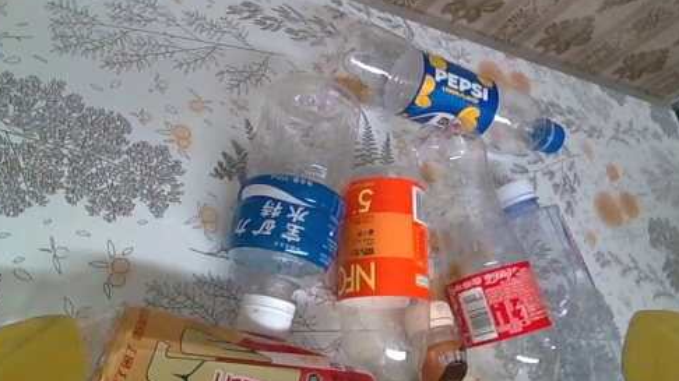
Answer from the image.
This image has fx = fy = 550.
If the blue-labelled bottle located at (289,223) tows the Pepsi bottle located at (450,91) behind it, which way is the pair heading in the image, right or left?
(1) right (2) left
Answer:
2
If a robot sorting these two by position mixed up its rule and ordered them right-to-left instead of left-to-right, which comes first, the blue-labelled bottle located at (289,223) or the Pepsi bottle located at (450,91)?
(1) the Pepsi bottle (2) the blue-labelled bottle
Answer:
1
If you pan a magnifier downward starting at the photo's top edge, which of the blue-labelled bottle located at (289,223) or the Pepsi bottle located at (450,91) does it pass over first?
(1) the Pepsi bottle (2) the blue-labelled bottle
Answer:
1
